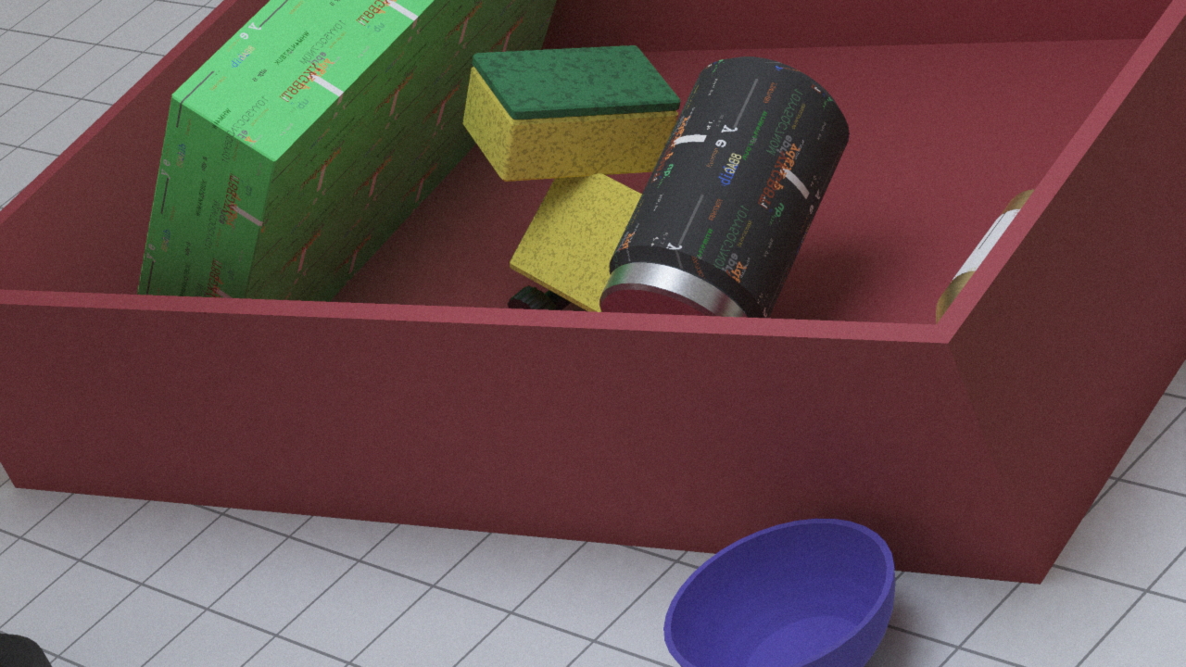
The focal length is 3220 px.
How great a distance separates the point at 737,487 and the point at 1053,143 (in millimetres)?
302

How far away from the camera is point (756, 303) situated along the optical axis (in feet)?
4.573

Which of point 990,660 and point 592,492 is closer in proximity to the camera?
point 990,660

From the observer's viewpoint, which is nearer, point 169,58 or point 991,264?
point 991,264

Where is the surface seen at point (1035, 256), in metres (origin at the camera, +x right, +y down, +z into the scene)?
(0.172, -0.030, 1.254)

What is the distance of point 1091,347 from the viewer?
129.1 centimetres

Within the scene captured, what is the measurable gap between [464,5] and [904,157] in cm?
22.9

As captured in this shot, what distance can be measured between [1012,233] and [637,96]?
299mm

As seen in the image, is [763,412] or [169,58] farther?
[169,58]

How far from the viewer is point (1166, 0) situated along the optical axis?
1559mm

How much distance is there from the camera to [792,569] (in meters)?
1.300

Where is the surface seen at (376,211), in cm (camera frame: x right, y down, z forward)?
(-11.1, -6.3, 165.2)

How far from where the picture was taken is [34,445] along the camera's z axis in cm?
160.1

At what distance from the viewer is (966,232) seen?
1494mm

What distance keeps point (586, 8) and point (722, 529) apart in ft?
1.650

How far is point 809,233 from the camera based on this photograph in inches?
60.88

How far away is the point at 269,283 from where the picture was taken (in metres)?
1.551
